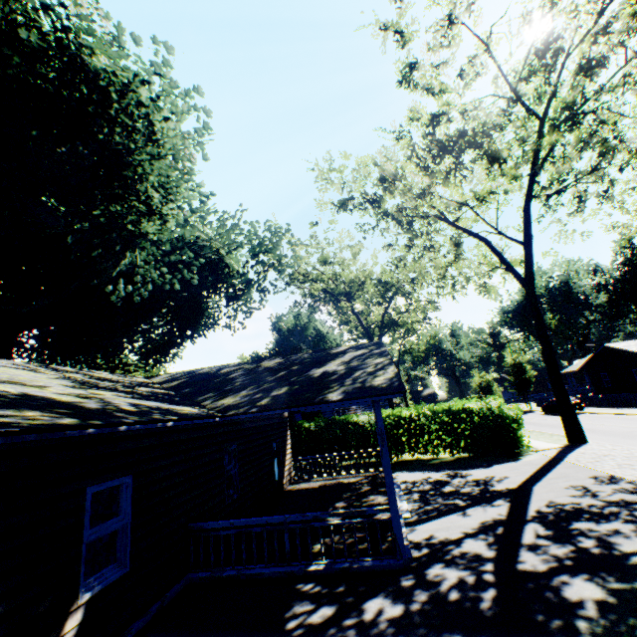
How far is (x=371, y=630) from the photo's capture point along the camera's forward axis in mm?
5020

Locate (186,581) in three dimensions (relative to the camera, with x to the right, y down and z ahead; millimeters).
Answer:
(-2944, 5876, 7109)

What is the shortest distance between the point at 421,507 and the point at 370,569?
4.50m

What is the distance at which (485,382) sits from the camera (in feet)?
96.1

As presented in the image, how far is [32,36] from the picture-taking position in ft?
35.2

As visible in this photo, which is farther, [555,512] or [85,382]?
[555,512]

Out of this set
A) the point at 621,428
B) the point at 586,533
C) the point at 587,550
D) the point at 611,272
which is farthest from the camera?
the point at 611,272

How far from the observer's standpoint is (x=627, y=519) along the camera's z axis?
767 centimetres

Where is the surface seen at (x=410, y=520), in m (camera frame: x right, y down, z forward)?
(2.73, 5.97, 9.43)

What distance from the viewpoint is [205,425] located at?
9.19 metres

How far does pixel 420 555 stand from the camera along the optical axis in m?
7.20

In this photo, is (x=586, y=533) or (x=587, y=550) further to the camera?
(x=586, y=533)

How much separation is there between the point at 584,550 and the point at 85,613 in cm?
917

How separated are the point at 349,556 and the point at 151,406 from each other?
221 inches

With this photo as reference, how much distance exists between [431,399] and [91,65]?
261ft

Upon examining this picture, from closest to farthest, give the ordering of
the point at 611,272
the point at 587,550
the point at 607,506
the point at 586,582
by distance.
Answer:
1. the point at 586,582
2. the point at 587,550
3. the point at 607,506
4. the point at 611,272

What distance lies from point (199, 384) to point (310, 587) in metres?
6.83

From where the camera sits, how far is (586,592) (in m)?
5.24

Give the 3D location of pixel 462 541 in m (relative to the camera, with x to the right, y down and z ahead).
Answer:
(3.44, 5.34, 7.61)

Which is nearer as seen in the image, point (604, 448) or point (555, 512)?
point (555, 512)

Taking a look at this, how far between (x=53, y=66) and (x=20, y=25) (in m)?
1.53

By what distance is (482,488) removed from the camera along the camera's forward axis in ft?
38.0

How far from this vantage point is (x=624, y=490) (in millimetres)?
9562
